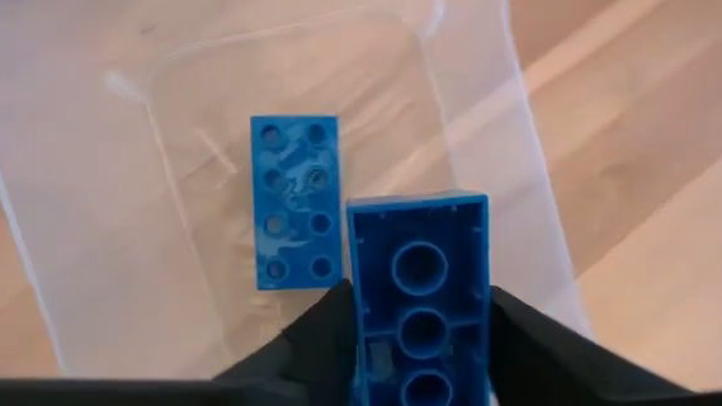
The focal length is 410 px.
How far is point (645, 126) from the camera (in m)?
0.227
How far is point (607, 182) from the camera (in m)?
0.223
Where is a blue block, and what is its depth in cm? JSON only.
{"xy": [296, 140], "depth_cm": 17.8}
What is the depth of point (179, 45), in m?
0.189
